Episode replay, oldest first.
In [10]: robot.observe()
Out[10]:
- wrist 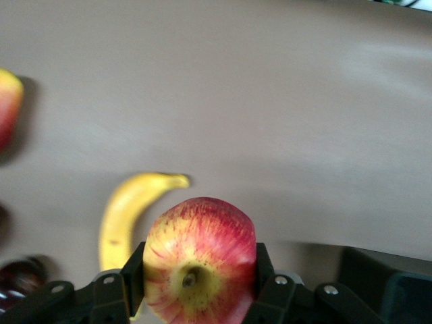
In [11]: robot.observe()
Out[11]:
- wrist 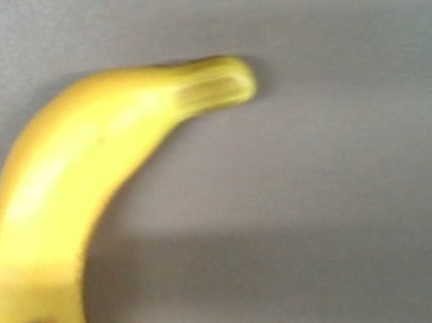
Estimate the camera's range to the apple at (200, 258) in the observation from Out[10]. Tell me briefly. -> Somewhere near 12.9 centimeters.
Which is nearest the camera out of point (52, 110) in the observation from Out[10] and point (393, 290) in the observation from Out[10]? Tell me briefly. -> Point (393, 290) in the observation from Out[10] is nearer the lens.
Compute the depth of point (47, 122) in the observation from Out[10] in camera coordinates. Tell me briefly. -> The camera is 32.7 centimeters from point (47, 122) in the observation from Out[10].
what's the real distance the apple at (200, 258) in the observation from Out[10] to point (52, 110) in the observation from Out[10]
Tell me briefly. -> My estimate is 30.4 centimeters.
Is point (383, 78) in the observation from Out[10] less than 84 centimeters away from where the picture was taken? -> Yes.
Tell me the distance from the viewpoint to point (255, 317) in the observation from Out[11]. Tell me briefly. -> I'd say 25.0 centimeters.
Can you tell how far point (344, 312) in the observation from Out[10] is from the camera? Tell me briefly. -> It's 9.2 centimeters away.
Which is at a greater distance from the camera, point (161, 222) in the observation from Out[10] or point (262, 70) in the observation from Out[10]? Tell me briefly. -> Point (262, 70) in the observation from Out[10] is further away.
